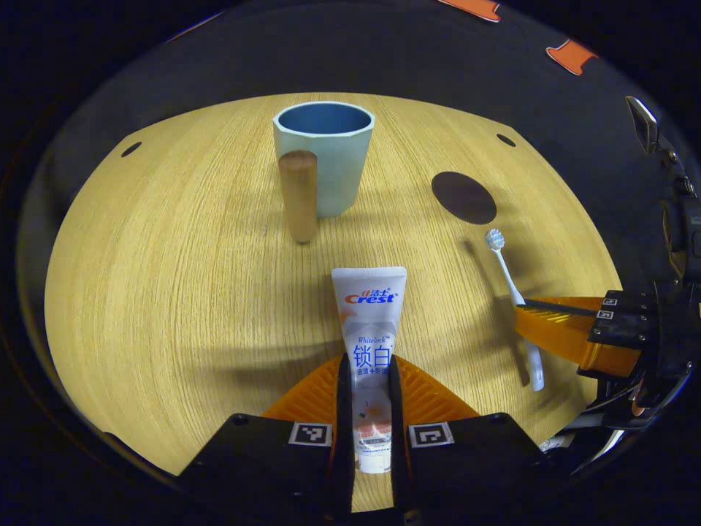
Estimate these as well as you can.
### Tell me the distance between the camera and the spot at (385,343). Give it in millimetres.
127

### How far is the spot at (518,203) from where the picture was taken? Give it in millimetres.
275

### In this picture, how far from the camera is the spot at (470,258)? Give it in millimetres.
217

